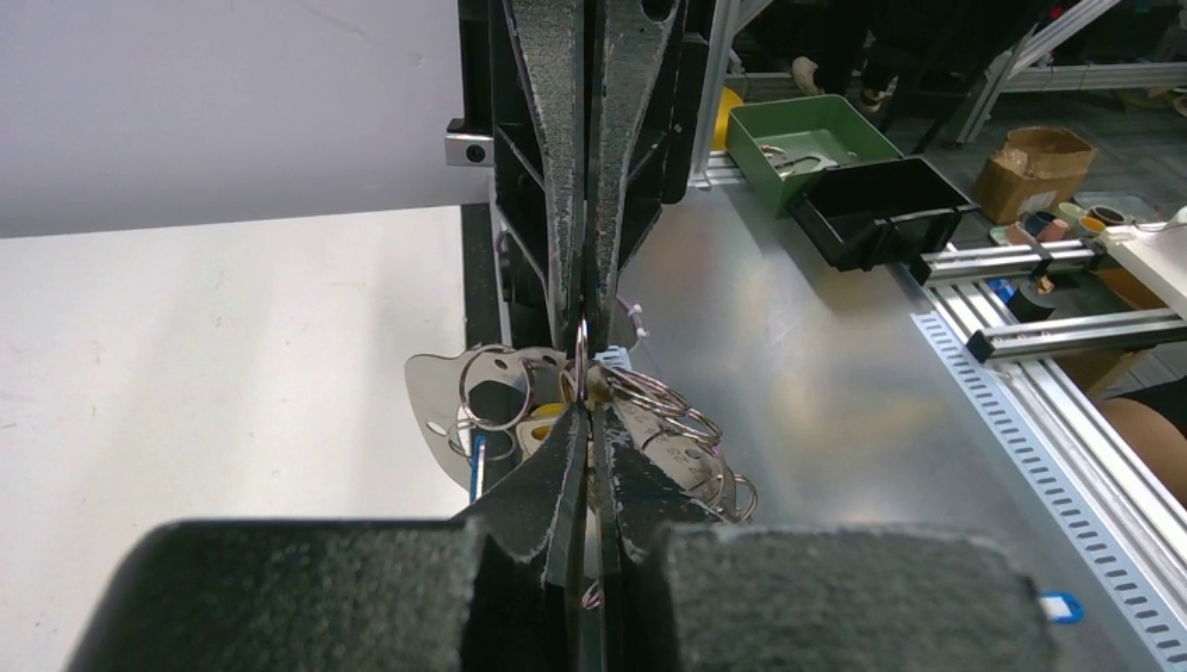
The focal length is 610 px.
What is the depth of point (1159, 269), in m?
0.73
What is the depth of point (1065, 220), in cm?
242.7
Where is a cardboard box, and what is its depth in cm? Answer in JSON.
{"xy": [1032, 174], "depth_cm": 236.0}
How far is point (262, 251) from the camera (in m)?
0.73
